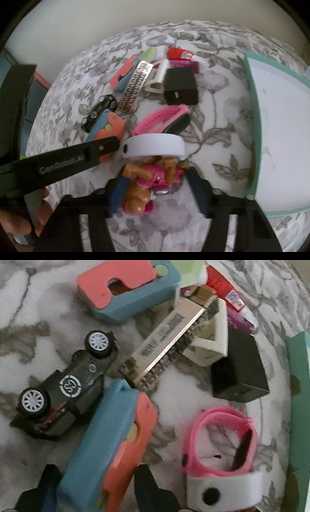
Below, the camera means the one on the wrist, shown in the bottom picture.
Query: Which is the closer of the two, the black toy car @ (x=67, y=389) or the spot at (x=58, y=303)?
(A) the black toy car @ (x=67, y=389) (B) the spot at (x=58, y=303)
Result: (A)
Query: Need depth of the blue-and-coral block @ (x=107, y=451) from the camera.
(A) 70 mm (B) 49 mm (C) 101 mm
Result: (C)
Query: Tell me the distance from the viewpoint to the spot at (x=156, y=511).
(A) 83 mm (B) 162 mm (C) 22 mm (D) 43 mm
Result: (A)
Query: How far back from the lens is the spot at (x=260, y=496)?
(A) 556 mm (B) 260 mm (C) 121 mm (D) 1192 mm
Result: (C)
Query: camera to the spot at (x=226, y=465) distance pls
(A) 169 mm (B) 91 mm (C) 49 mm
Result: (A)
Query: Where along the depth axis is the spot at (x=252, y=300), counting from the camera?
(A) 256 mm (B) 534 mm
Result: (A)
